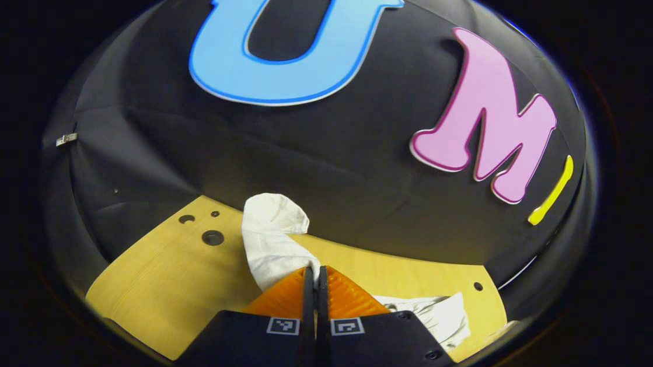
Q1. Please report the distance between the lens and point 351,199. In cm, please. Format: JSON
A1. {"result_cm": 35.1}

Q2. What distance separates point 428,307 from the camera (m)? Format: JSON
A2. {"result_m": 0.296}

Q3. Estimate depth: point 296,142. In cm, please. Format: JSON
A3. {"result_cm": 29.0}

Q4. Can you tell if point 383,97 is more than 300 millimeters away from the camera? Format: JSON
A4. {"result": false}

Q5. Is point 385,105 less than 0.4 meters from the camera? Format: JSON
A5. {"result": true}

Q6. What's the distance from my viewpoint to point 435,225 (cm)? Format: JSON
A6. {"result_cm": 36.1}

